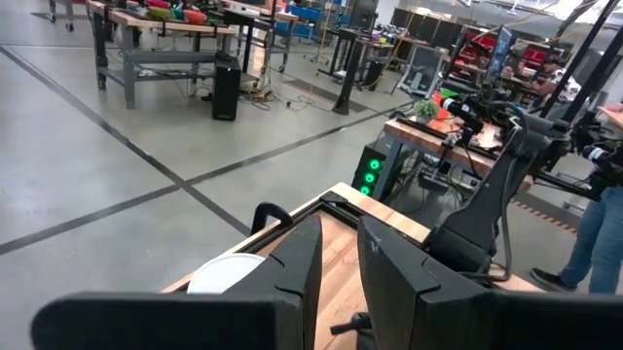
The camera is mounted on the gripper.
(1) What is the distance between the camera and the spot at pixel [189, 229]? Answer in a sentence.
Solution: Along the camera's viewing axis, the spot at pixel [189, 229] is 193 cm out.
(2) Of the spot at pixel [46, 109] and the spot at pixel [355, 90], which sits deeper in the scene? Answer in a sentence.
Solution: Between the spot at pixel [46, 109] and the spot at pixel [355, 90], the more distant from the lens is the spot at pixel [355, 90].
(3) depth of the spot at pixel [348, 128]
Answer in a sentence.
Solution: From the viewpoint of this photo, the spot at pixel [348, 128] is 422 cm away.
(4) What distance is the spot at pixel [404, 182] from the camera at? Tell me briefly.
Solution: The depth of the spot at pixel [404, 182] is 265 cm.
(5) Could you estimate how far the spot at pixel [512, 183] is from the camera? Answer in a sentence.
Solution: Relative to the camera, the spot at pixel [512, 183] sits at a depth of 42 cm.
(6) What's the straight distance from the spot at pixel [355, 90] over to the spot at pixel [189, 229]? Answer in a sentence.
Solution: From the spot at pixel [355, 90] to the spot at pixel [189, 229] it is 481 cm.
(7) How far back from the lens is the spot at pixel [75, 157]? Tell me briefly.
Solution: The spot at pixel [75, 157] sits 231 cm from the camera.
